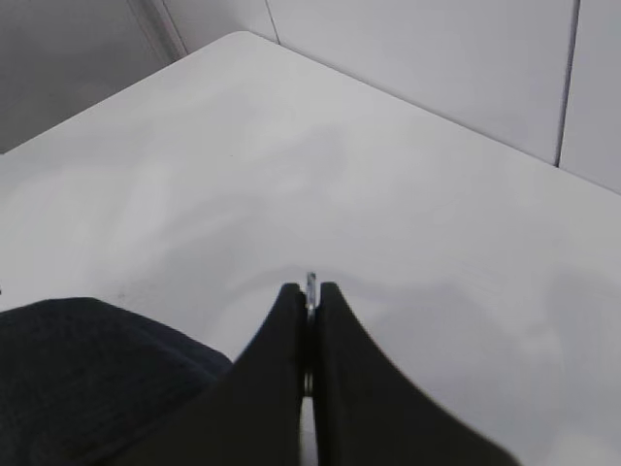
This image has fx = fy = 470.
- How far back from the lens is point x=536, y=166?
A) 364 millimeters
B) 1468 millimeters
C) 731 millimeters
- A)
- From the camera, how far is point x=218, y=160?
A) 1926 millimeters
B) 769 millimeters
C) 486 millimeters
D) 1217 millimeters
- C)
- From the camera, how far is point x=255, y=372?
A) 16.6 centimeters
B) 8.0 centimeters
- B)
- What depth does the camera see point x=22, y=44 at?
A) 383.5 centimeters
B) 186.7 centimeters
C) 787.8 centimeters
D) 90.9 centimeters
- D)
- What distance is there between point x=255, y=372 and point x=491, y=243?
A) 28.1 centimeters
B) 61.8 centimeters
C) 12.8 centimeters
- A)
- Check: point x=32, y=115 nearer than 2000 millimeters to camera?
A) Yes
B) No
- A)
